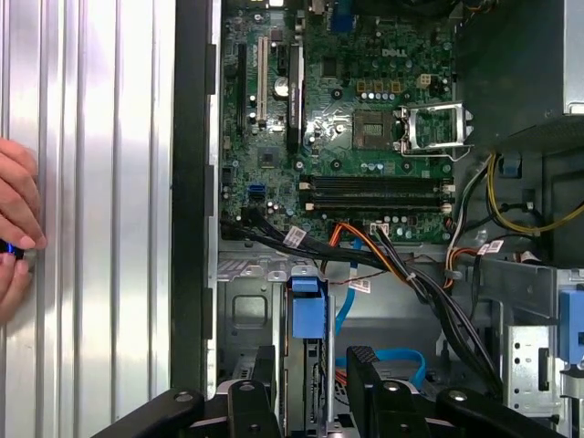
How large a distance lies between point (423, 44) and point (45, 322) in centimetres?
50.6

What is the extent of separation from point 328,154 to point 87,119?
0.870 ft

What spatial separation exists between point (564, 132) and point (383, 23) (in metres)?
0.208

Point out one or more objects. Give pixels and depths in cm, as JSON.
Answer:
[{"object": "motherboard", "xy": [365, 119], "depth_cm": 38.2}]

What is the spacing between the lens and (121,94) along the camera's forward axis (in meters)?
0.393

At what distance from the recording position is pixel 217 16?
0.749 feet

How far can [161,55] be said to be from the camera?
0.395 m

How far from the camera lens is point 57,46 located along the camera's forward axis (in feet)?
1.285

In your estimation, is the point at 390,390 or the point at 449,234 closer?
the point at 390,390

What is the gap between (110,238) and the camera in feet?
1.284

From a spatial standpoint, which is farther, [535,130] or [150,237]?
[150,237]

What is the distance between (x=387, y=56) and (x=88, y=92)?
0.326 meters

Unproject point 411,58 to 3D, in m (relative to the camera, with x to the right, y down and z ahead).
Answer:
(0.131, -0.176, 0.385)

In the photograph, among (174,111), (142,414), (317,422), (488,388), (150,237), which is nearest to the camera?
(142,414)

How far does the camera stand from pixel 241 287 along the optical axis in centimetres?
38.8

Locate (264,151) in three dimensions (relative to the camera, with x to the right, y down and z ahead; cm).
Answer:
(-2.7, -7.4, 37.9)

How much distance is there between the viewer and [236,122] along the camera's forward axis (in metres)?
0.374

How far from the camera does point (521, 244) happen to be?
0.372 metres
